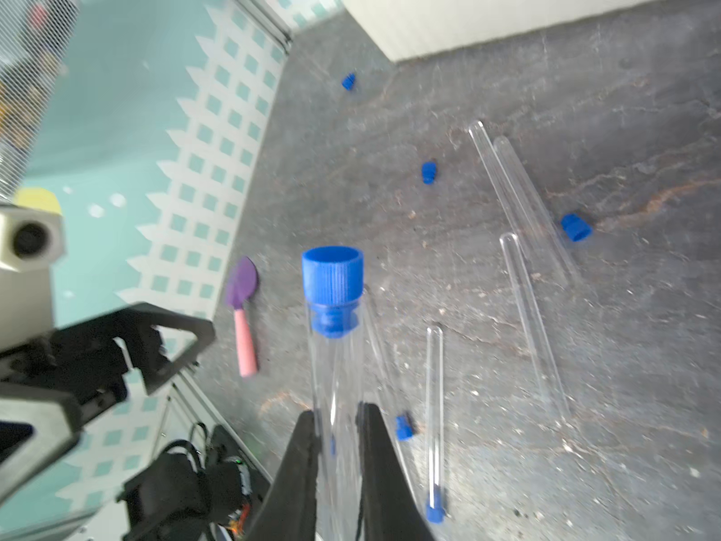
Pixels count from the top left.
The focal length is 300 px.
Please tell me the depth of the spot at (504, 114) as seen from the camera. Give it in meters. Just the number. 0.330
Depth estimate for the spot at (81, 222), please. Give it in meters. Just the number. 0.476
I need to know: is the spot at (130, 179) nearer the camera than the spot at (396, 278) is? Nope
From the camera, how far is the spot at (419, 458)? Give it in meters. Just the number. 0.312
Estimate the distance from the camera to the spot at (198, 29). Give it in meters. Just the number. 0.553
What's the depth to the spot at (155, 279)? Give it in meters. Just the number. 0.582
